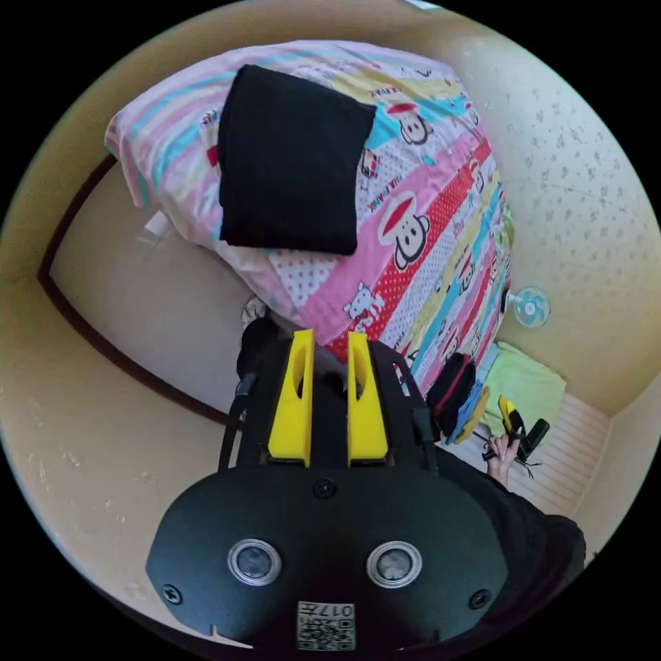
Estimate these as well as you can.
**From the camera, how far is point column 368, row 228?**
14.0 in

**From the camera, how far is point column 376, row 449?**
2.4 in

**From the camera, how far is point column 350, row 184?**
10.6 in

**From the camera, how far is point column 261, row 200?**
8.6 in

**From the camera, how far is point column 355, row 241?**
12.3 in

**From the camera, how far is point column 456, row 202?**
19.6 in

